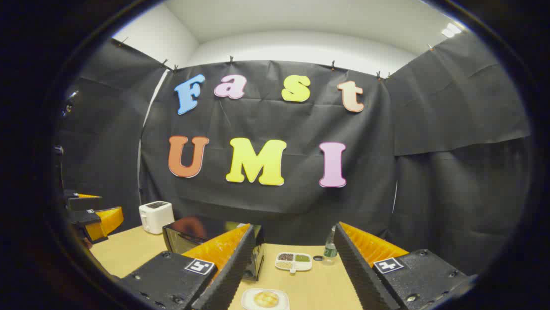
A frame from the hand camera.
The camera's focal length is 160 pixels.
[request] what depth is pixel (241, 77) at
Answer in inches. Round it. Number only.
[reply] 41
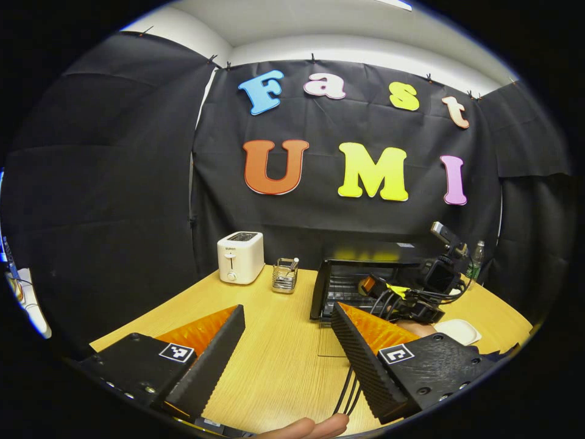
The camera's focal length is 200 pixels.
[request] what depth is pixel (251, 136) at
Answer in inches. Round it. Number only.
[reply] 34
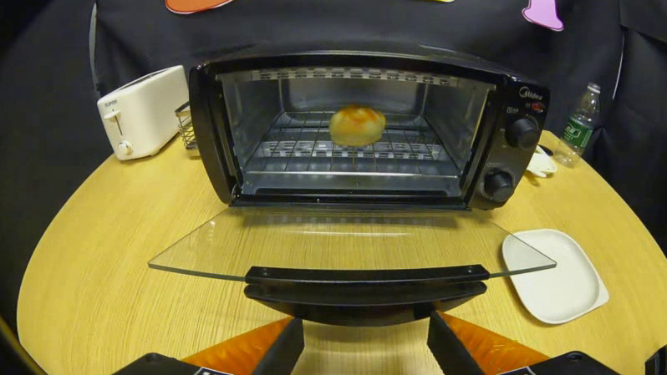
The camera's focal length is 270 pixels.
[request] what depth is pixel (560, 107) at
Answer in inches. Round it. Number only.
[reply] 22
